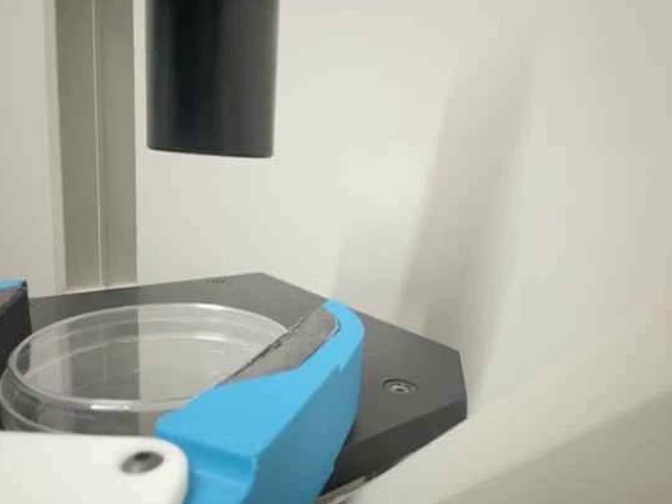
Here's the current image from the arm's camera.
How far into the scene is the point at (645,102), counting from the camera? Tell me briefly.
Around 27.6 centimetres.
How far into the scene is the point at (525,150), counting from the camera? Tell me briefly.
Around 32.6 centimetres.
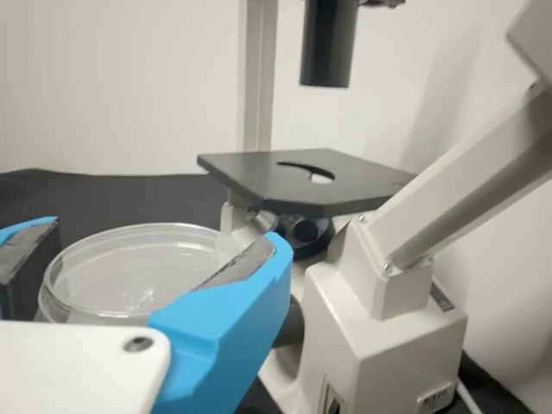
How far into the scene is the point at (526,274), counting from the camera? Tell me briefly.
Around 38.2 centimetres.
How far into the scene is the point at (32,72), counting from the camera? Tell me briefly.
Around 91.0 centimetres.
